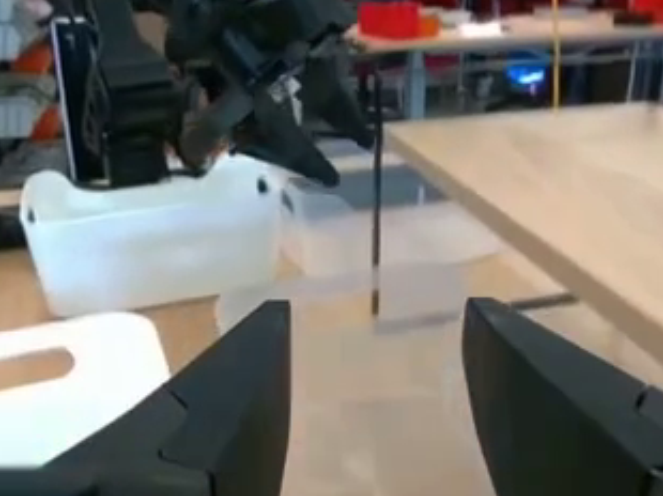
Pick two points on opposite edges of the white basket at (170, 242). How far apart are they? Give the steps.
Physical size ≈ 17.8 cm
Edges: (29, 246), (278, 226)
Size in the image = √((278 - 29)² + (246 - 226)²) = 250 px
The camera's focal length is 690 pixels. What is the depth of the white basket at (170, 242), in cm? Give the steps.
Depth = focal length · physical size / size in the image = 690 · 17.8 / 250 = 49.1 cm
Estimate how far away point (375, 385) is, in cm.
42.0
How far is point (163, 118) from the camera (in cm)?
63.7
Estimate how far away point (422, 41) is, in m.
2.261
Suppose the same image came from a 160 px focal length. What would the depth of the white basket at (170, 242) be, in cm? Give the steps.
Depth = focal length · physical size / size in the image = 160 · 17.8 / 250 = 11.4 cm
